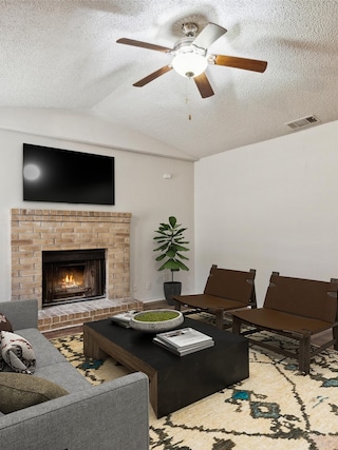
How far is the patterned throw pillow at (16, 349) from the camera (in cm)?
192.0
